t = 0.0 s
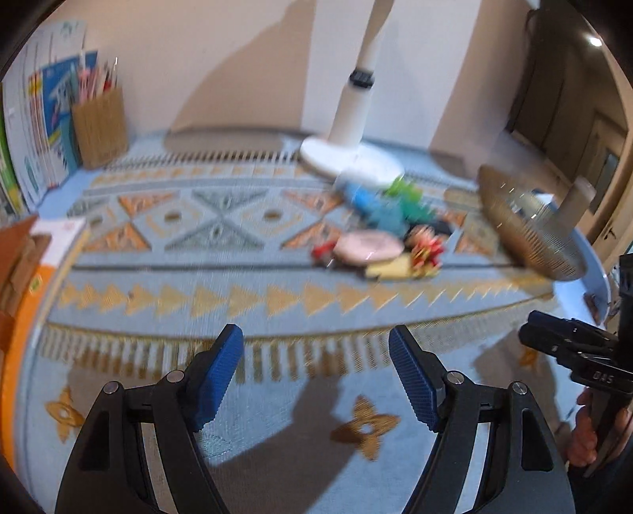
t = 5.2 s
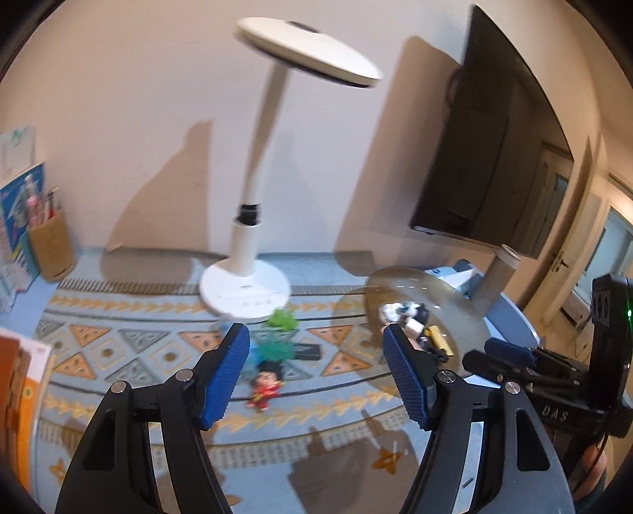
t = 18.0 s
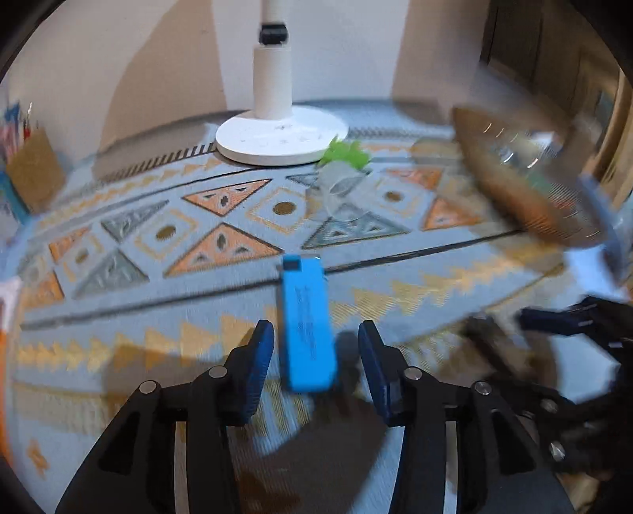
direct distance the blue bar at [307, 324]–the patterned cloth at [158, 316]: 95 millimeters
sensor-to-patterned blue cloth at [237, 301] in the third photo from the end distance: 161 millimeters
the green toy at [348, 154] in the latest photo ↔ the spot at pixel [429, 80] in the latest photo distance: 299 millimeters
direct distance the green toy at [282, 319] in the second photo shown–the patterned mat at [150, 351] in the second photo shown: 204 millimeters
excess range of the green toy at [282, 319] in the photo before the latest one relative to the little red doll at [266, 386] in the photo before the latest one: 106 millimeters
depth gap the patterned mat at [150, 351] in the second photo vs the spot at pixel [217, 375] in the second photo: 182 millimeters
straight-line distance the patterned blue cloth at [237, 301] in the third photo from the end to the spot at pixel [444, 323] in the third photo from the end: 165 millimeters
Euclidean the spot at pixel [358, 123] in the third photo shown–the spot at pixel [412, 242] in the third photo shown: 228 millimeters
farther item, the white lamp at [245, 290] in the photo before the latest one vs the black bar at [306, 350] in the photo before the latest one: the white lamp
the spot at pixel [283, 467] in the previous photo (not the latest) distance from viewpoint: 191 millimeters
